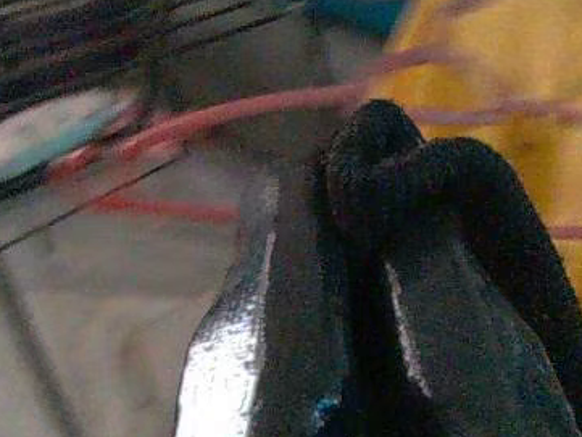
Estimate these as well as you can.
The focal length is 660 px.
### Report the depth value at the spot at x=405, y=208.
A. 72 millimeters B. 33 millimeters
A

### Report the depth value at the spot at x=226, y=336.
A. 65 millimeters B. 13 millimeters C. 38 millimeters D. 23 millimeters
A

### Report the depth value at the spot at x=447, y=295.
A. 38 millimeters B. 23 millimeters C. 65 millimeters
C

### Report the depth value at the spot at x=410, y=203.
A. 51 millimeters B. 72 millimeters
B

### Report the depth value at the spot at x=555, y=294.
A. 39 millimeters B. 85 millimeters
B

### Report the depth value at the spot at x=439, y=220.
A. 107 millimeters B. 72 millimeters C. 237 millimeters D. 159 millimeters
B

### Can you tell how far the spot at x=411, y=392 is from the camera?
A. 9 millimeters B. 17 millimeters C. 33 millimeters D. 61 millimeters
D

